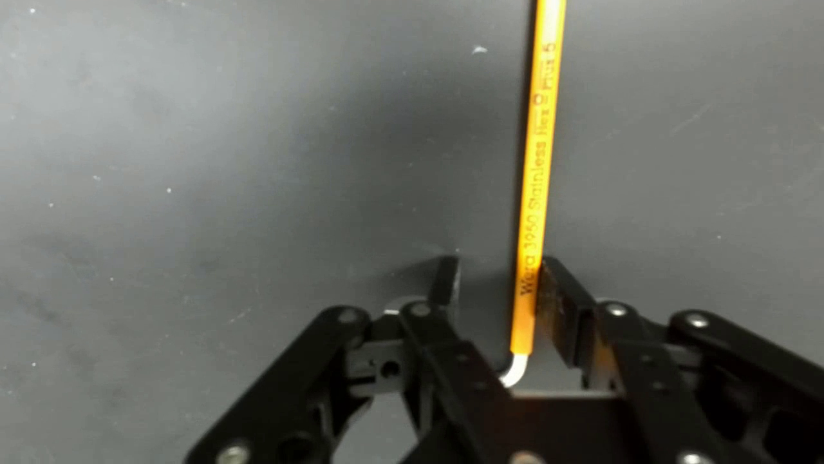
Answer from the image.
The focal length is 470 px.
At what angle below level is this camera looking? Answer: 69 degrees.
